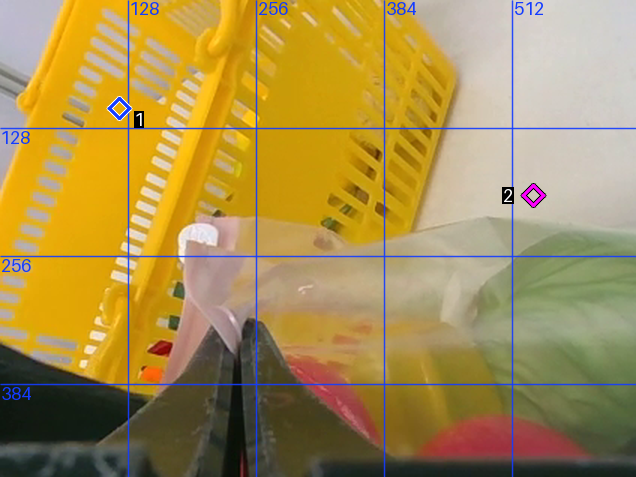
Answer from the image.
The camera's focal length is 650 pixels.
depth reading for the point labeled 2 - 47 cm.
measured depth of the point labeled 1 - 61 cm.
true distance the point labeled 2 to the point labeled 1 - 38 cm.
